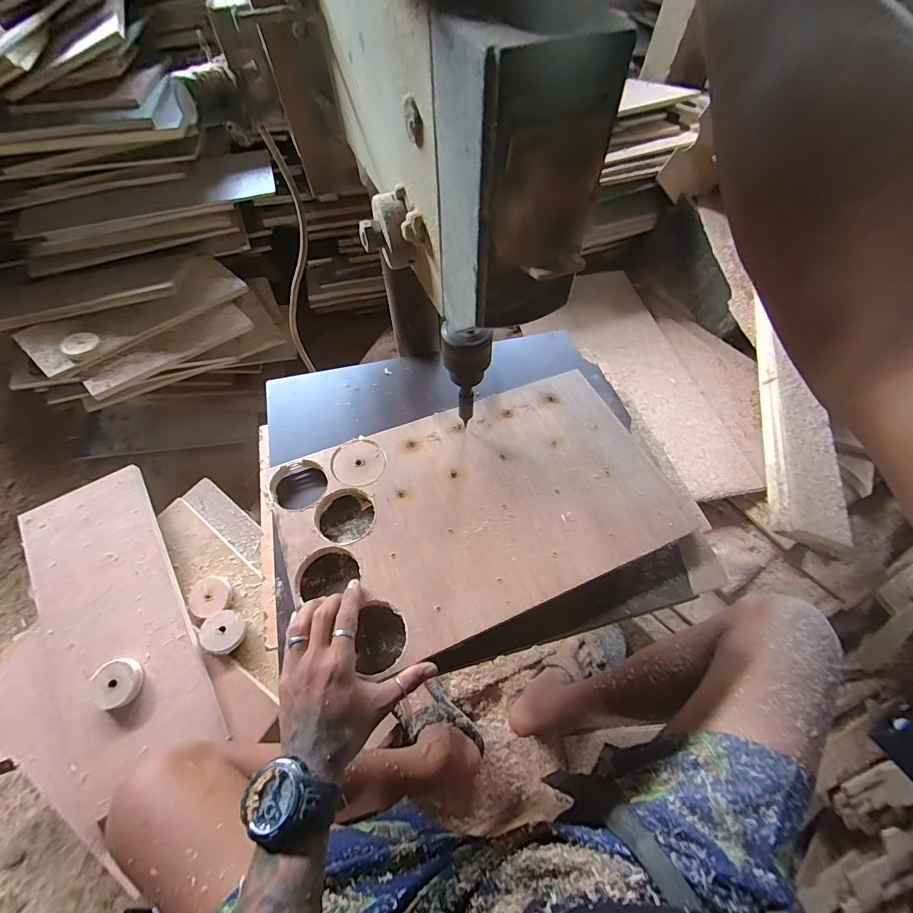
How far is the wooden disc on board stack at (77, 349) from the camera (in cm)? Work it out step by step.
Edges: (68, 359), (97, 334)
Physical size ≈ 7.3 cm
Size in pixels = √((97 − 68)² + (359 − 334)²) = 38 px
Focal length ≈ 410 px
Distance from the camera = focal length × physical size / size in pixels = 410 × 7.3 / 38 = 78.8 cm
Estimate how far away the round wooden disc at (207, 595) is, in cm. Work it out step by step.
Edges: (188, 607), (231, 586)
Physical size ≈ 8.0 cm
Size in pixels = √((231 − 188)² + (607 − 586)²) = 48 px
Distance from the camera = focal length × physical size / size in pixels = 410 × 8.0 / 48 = 68.3 cm
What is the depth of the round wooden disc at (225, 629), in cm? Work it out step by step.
Edges: (198, 632), (246, 632)
Physical size ≈ 7.6 cm
Size in pixels = 246 − 198 = 48 px
Distance from the camera = focal length × physical size / size in pixels = 410 × 7.6 / 48 = 64.9 cm
